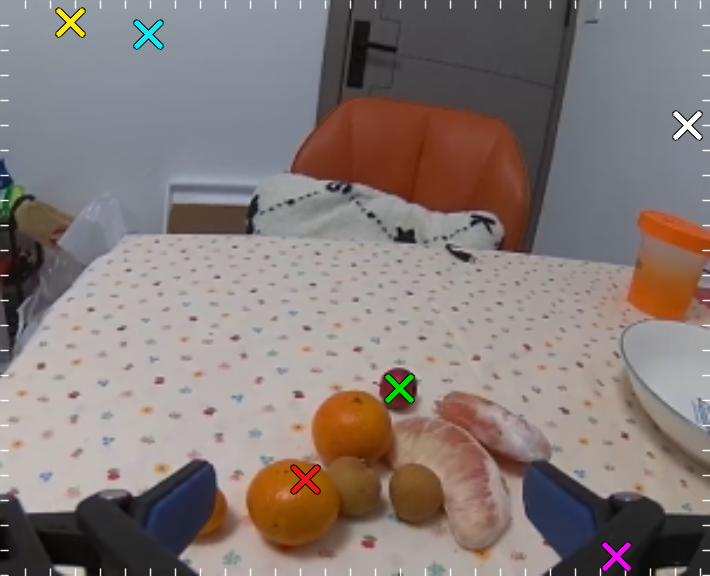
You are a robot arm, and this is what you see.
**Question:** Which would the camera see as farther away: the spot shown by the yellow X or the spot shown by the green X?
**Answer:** The spot shown by the yellow X is the farther one.

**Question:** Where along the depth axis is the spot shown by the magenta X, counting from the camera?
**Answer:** Approximately 6.7 centimeters.

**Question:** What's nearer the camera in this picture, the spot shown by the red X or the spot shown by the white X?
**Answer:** The spot shown by the red X is nearer.

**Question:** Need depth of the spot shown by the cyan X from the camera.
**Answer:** Its depth is about 147.3 centimeters.

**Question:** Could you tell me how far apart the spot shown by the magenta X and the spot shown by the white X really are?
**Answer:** About 143.7 centimeters.

